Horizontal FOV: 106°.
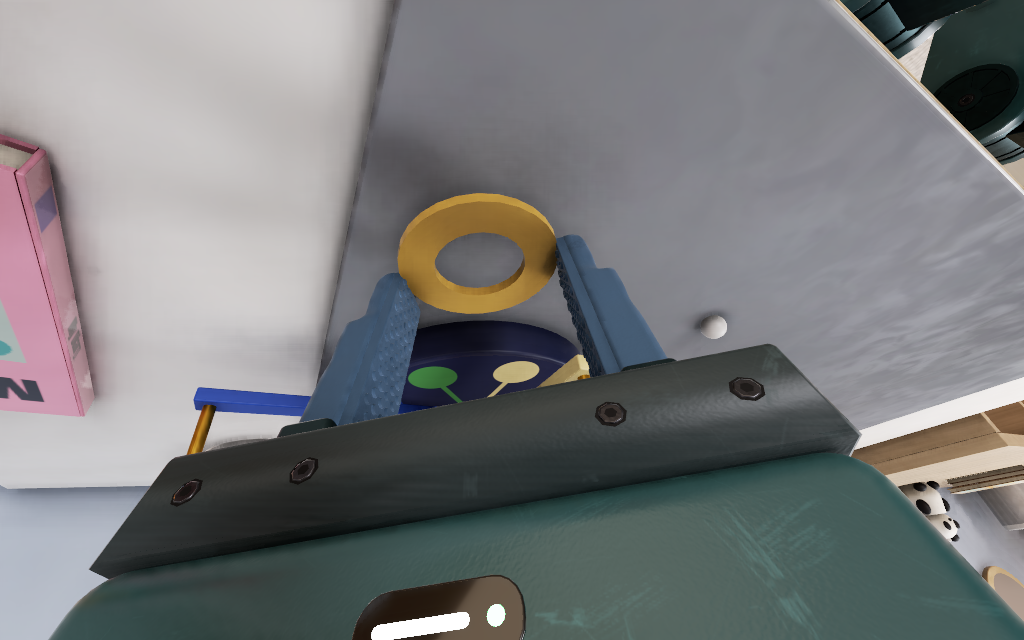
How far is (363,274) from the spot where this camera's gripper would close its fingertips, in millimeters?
67

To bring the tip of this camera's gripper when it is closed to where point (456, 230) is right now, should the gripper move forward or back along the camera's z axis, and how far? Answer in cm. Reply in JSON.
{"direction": "back", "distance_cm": 2.2}

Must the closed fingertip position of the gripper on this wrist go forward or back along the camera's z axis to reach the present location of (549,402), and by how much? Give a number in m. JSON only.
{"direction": "back", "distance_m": 0.087}

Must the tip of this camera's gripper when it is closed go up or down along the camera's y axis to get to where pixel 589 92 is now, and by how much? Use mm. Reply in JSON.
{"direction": "up", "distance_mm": 58}

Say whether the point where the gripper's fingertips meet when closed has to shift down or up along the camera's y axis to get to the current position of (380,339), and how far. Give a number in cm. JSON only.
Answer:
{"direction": "down", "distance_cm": 2.3}

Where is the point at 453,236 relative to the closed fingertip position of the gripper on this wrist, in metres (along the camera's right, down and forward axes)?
(-0.009, -0.011, -0.020)

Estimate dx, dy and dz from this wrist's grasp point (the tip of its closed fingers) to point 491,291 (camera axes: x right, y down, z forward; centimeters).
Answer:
(0.2, 0.5, 0.8)

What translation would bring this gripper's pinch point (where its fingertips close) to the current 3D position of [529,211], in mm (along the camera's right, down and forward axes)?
(17, -19, -24)

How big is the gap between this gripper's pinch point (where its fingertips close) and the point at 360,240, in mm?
59

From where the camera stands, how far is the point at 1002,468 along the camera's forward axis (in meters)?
0.984

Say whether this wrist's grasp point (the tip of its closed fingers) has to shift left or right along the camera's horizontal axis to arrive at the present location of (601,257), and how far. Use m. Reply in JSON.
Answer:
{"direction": "right", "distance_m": 0.056}

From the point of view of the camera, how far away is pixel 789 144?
0.153 metres

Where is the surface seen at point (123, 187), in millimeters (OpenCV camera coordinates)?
(-144, -49, 142)

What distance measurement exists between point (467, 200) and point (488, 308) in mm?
57

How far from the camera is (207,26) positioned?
0.108 metres

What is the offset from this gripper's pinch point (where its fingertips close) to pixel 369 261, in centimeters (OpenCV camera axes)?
(-5.4, -1.0, 2.5)

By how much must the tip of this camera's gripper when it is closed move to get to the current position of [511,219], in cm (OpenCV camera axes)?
(1.1, -1.6, -2.3)

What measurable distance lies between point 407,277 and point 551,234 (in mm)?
56

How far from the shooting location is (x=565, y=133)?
0.137 m

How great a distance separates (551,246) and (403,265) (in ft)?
0.178
